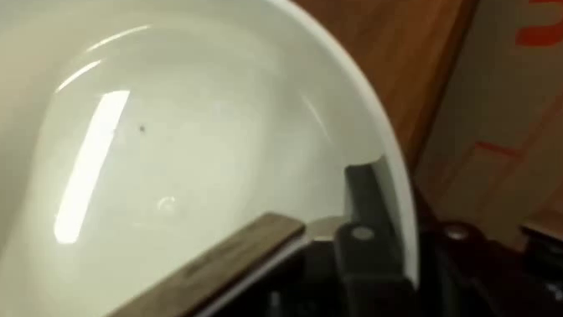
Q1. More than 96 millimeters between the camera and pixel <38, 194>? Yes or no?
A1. yes

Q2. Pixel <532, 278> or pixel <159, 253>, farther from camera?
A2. Pixel <159, 253> sits farther back.

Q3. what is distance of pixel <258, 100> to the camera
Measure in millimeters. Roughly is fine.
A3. Roughly 193 millimeters.

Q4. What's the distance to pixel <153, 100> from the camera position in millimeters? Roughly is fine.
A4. 193 millimeters, roughly.

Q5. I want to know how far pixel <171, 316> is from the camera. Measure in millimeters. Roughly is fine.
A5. Somewhere near 101 millimeters.

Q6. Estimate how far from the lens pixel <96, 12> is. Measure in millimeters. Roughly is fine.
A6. Its depth is about 167 millimeters.

